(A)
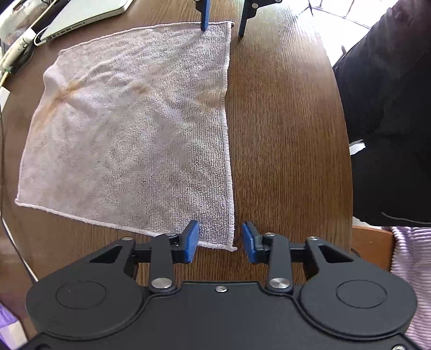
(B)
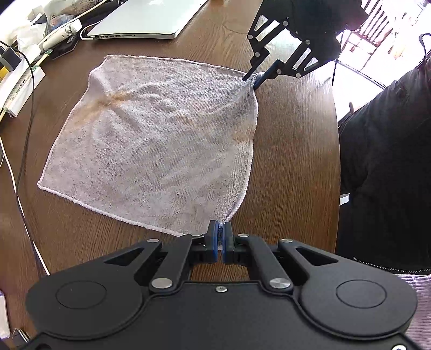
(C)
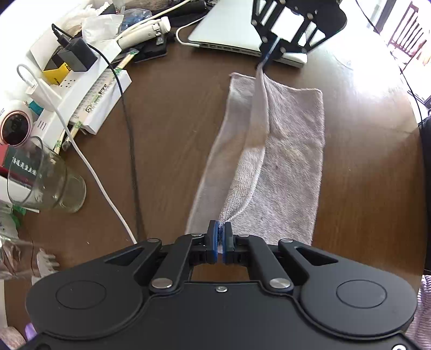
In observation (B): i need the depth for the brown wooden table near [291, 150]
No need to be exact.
25 cm
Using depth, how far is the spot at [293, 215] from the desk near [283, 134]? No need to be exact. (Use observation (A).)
7 cm
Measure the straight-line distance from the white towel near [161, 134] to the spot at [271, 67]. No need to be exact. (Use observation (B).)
17 cm
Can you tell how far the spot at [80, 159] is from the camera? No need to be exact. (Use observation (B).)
22 cm
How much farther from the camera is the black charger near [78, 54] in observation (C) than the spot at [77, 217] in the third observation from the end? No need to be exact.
3 cm
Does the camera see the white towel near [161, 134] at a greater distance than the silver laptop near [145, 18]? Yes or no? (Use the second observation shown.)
no
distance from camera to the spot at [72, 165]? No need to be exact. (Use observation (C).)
25 cm
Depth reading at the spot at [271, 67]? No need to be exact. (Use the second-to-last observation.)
25 cm
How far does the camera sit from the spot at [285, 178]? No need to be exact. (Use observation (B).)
23 cm
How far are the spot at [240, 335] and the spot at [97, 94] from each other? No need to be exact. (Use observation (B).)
34 cm
